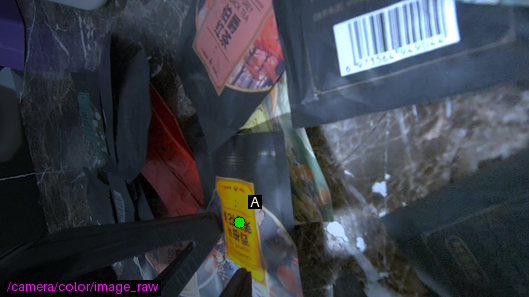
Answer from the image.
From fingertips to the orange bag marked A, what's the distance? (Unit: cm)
3.7 centimetres
